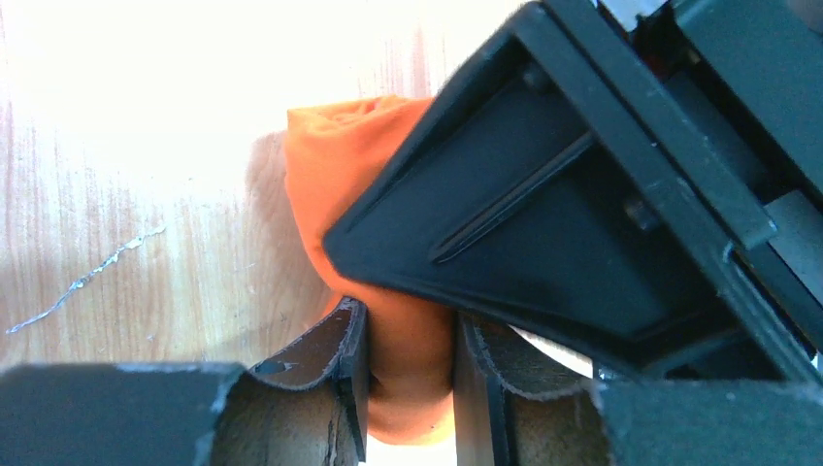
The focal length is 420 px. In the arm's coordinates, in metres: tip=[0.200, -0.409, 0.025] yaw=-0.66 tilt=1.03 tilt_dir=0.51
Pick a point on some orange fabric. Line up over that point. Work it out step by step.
Orange fabric: at (344, 136)
Spot straight below the gripper: (414, 286)
Offset right in the image ≈ -0.042 m
Offset up in the image ≈ 0.040 m
Image right, in the arm's axes = (cos(yaw), sin(yaw)) = (cos(-0.66), sin(-0.66)) = (0.790, -0.613)
Image up, in the arm's axes = (-sin(yaw), cos(yaw)) = (0.613, 0.790)
Move = offset right × image right + offset up × image up = -0.042 × (0.790, -0.613) + 0.040 × (0.613, 0.790) = (-0.009, 0.057) m
Target = tip + move = (0.200, -0.409) + (-0.009, 0.057) = (0.191, -0.352) m
Distance to move = √((-0.009)² + 0.057²) = 0.058 m
Lined up already (within 0.02 m)? 0.058 ≥ 0.02, so no
